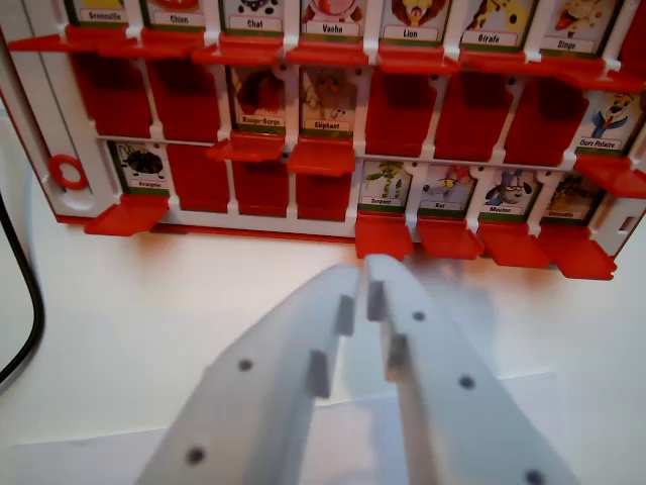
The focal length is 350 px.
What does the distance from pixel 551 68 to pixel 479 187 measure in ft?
0.195

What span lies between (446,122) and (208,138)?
108 millimetres

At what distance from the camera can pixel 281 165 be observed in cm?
17.0

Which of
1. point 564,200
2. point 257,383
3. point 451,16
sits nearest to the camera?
point 257,383

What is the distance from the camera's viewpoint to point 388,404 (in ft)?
0.616

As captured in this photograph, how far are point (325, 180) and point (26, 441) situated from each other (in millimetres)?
213

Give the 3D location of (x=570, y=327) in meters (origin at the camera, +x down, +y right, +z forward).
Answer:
(0.053, 0.136, 0.195)

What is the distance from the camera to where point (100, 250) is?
0.204m

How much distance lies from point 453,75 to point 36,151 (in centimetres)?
19.9

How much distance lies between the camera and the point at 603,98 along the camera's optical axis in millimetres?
147

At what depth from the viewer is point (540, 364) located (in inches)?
7.52

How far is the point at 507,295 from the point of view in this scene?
19.9cm

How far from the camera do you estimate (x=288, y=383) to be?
0.061 metres

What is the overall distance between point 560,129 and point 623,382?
0.145 metres

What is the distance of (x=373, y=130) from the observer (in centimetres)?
15.6

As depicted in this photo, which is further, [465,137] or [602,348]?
[602,348]

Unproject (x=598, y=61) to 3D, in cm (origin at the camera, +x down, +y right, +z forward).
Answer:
(-6.7, 10.6, 13.6)

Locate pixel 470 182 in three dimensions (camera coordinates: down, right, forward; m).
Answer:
(-0.025, 0.073, 0.177)

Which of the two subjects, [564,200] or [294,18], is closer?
[294,18]

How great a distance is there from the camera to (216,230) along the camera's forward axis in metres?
0.202

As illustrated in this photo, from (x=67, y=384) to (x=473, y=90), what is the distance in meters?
0.251

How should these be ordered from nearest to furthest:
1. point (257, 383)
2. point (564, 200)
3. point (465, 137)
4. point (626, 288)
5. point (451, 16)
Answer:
point (257, 383), point (451, 16), point (465, 137), point (564, 200), point (626, 288)

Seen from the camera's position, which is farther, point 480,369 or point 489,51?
point 489,51
